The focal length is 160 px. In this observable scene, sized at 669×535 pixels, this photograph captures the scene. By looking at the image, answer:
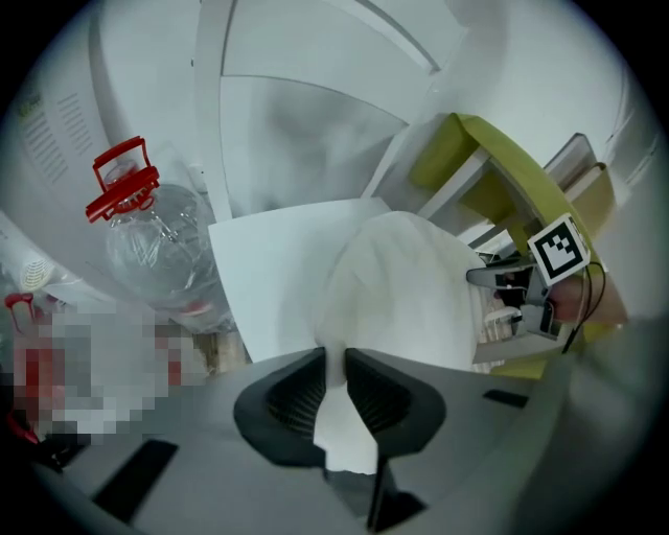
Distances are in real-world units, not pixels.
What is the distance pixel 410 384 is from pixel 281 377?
0.056 m

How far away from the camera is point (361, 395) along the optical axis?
8.3cm

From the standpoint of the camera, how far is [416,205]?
1.929ft

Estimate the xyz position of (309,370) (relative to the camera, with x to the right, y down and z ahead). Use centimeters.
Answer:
(-1.4, 6.0, 8.2)

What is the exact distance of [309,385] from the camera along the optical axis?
82 millimetres

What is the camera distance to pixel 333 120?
0.294 m

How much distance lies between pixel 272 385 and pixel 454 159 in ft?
2.034

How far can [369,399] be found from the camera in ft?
0.243

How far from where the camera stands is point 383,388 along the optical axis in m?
0.063

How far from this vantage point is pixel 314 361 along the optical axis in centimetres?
8.8

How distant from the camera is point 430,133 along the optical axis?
0.332 m

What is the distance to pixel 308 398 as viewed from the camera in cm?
7.9

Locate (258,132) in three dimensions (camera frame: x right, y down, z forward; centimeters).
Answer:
(-16.8, -30.3, 26.8)

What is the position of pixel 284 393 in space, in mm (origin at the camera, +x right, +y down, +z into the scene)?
(-22, 57, 59)

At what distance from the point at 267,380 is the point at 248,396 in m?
0.013
